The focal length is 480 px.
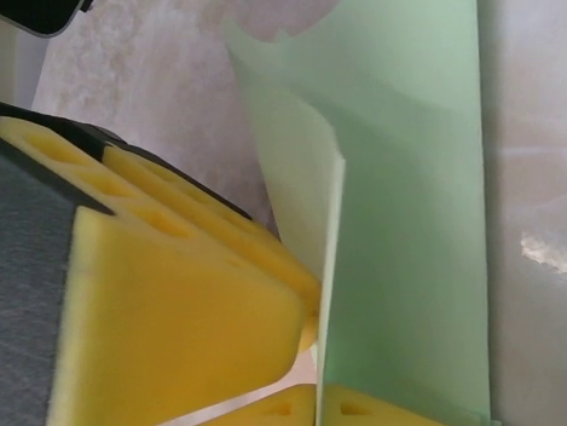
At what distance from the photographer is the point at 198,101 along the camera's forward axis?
7.47 inches

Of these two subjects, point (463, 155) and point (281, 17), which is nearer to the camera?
point (463, 155)

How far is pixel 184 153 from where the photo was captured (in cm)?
19.2

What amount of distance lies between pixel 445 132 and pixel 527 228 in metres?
0.025

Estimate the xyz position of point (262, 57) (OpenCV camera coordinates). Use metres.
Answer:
(-0.006, -0.050, 0.155)

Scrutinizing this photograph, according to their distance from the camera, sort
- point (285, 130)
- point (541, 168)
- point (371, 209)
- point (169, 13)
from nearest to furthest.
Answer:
point (541, 168) → point (371, 209) → point (285, 130) → point (169, 13)

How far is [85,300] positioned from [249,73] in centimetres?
11.8

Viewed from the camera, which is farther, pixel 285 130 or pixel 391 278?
pixel 285 130

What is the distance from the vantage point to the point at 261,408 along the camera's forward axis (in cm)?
7.8

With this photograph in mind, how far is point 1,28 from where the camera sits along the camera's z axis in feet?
0.362

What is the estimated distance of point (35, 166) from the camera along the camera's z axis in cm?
6.5

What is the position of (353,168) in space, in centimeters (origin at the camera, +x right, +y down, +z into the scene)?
(1.6, -1.0, 10.8)

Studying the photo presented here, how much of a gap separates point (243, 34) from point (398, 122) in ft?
0.297

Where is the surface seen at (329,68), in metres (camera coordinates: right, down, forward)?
(0.012, -0.037, 0.124)

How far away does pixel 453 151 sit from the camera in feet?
0.290

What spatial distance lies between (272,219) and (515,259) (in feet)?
0.237

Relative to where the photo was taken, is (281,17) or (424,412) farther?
(281,17)

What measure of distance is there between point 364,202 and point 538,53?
4.4cm

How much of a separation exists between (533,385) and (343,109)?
7.3 centimetres

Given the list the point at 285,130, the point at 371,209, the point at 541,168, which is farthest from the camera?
the point at 285,130

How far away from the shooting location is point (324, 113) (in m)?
0.121

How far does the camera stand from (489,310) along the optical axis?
8.0 centimetres

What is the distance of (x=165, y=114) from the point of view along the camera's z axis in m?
0.215
